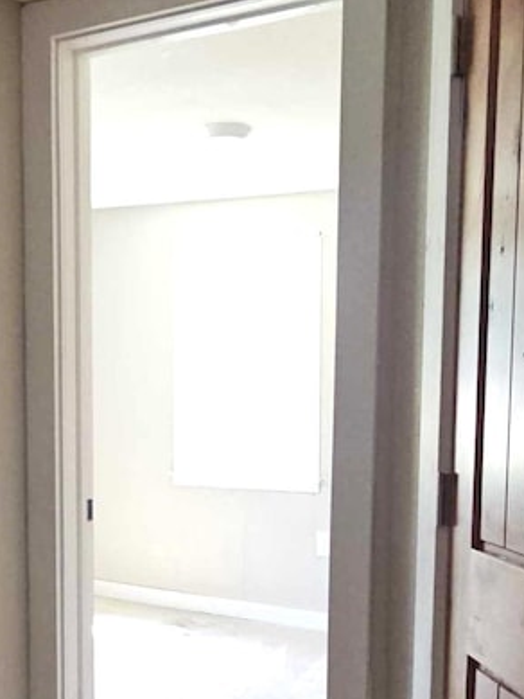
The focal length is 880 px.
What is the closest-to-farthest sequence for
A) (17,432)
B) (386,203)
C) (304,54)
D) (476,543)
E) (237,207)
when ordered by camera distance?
1. (476,543)
2. (386,203)
3. (17,432)
4. (304,54)
5. (237,207)

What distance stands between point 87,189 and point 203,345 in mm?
3002

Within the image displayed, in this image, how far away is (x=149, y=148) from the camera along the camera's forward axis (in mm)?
4098

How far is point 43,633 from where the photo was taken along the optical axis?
7.36 feet

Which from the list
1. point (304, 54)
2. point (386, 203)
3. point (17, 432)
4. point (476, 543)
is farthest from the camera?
point (304, 54)

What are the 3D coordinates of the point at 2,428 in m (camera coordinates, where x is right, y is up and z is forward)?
(-0.67, -0.20, 2.23)

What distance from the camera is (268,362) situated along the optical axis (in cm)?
521

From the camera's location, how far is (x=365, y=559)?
1884 millimetres

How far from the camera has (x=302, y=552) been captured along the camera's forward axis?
16.4 ft

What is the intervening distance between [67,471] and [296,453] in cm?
291

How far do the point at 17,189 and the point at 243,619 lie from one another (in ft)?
11.2

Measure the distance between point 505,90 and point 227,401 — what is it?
391 centimetres

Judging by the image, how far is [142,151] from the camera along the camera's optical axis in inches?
164

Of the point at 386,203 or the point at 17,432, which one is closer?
the point at 386,203

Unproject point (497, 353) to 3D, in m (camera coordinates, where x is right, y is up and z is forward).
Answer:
(0.37, -0.01, 1.46)

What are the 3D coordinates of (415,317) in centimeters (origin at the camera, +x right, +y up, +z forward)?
(31, 6, 185)

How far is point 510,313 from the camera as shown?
143 cm

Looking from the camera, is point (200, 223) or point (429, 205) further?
point (200, 223)

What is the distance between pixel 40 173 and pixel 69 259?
222mm

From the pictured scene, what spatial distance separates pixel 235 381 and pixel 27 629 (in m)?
3.11

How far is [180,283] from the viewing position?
5.44 m

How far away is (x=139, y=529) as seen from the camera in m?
5.50

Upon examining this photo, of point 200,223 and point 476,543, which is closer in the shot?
point 476,543
